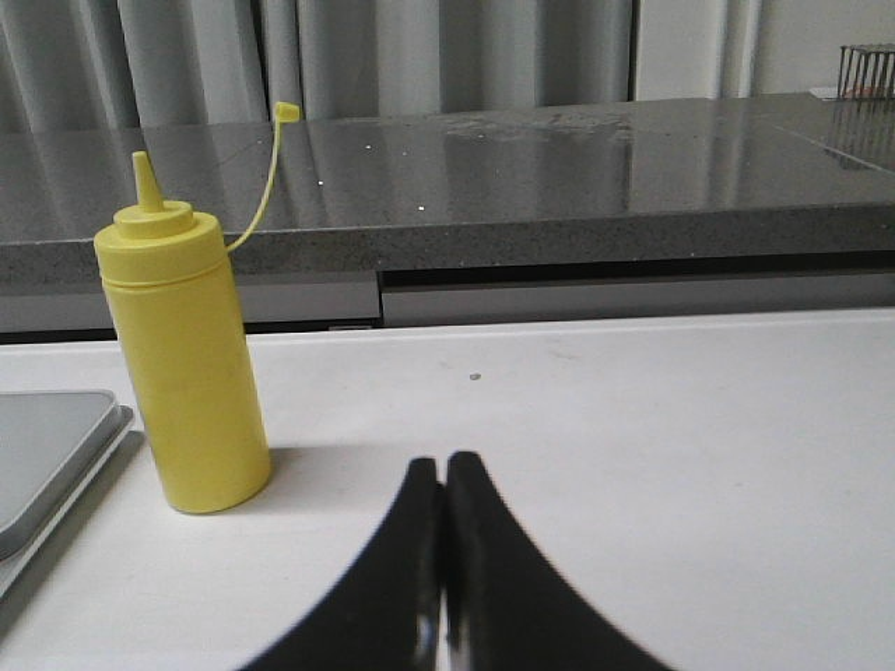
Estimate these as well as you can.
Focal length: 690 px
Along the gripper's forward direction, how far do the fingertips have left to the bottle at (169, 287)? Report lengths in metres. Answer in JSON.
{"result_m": 0.222}

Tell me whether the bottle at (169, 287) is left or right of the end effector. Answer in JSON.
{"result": "left"}

